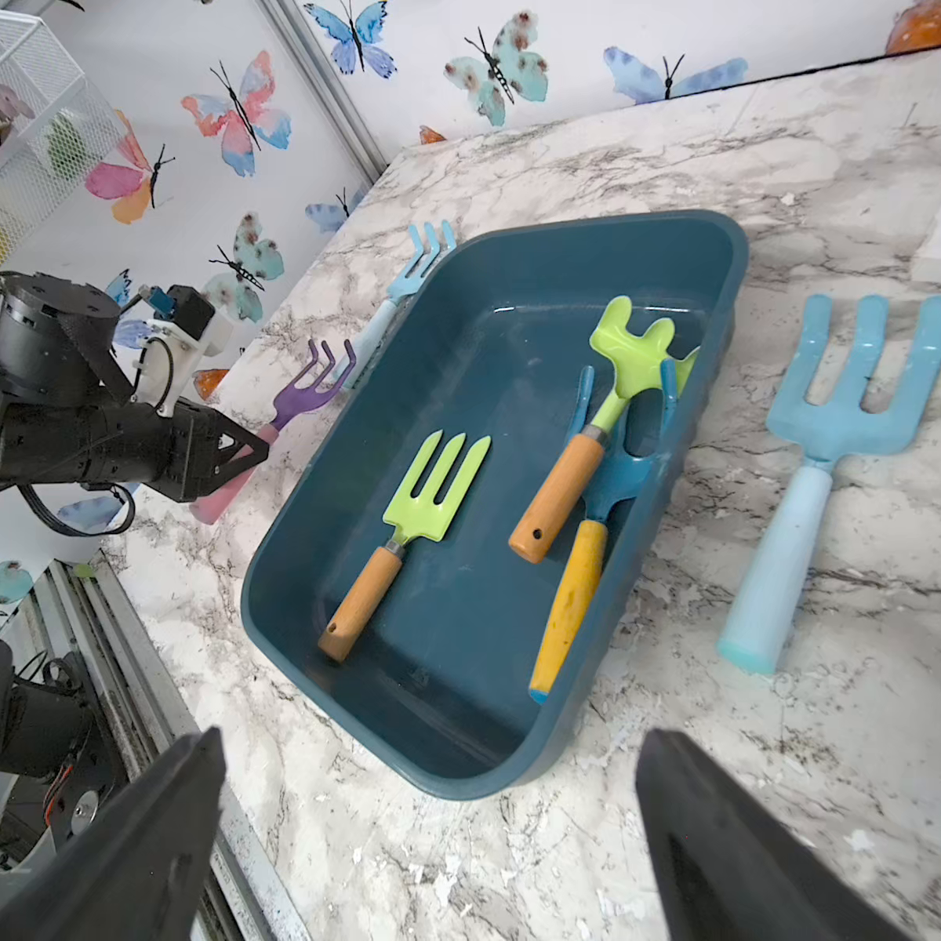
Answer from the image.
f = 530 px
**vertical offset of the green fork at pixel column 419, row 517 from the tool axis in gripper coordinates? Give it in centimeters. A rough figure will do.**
Down 12cm.

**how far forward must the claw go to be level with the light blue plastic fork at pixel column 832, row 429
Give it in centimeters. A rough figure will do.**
20cm.

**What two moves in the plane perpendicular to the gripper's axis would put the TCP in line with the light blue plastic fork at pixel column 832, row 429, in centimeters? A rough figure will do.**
Right 22cm, down 2cm.

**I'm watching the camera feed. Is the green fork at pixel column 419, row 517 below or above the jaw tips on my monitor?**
Above.

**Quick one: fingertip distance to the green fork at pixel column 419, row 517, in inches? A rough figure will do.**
12in.

